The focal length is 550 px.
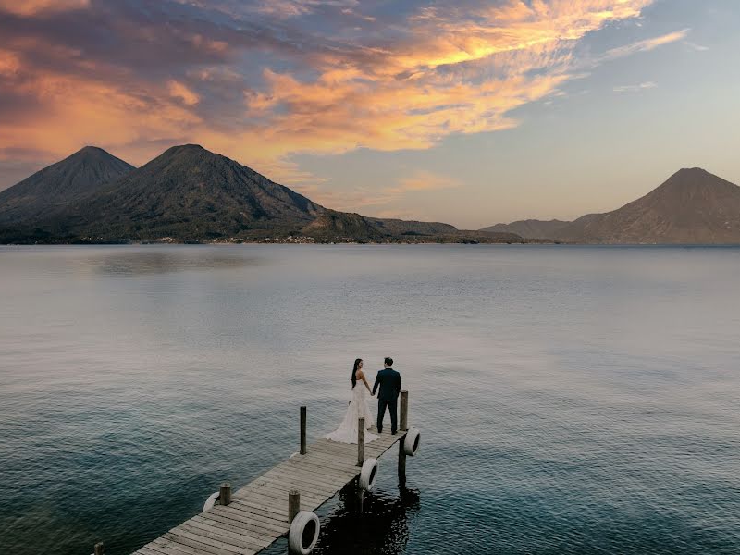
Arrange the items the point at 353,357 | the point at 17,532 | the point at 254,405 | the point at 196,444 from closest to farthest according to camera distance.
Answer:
the point at 17,532 → the point at 196,444 → the point at 254,405 → the point at 353,357

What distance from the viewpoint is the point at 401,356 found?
5075 cm

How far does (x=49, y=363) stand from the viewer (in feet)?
148

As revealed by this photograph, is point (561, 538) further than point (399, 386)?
No

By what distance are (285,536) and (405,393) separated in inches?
398

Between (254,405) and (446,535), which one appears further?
(254,405)

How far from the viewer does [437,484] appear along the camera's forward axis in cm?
2313

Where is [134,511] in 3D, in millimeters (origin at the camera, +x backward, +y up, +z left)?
(-20110, -8589, 8602)

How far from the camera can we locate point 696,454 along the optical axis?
26724 mm

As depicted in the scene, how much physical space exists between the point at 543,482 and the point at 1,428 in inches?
1061

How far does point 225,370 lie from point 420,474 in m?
24.3

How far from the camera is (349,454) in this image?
22.0 meters

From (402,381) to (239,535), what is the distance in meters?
26.1

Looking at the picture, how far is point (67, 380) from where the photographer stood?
39.3 metres

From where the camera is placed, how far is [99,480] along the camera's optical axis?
22.7 metres

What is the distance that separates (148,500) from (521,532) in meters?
13.8

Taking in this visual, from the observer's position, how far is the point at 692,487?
2288cm

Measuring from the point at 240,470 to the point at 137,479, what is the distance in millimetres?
4197

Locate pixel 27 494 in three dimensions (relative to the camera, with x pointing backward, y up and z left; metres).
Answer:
(-21.29, -8.43, 13.29)

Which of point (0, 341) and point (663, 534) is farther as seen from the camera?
point (0, 341)

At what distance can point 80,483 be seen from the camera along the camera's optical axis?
2245cm

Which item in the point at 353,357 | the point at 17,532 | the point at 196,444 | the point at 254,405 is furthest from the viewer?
the point at 353,357

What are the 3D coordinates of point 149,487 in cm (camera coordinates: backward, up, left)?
(-2203, -844, 883)
